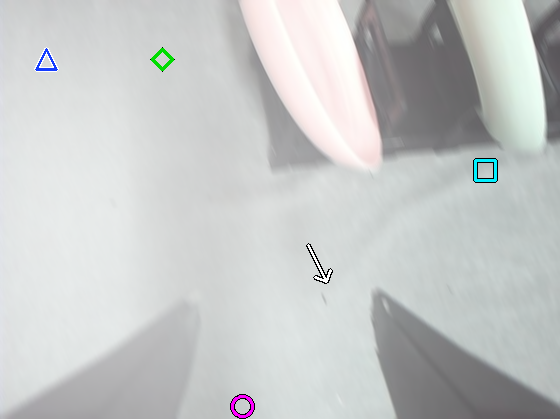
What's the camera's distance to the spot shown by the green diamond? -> Its depth is about 0.358 m.
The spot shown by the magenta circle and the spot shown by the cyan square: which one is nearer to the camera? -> The spot shown by the magenta circle is closer.
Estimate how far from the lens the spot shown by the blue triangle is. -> Estimated at 0.337 m.
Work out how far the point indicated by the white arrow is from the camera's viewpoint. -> The camera is 0.321 m from the point indicated by the white arrow.
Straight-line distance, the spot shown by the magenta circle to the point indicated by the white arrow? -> About 0.110 m apart.
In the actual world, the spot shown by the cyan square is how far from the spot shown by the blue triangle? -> My estimate is 0.407 m.
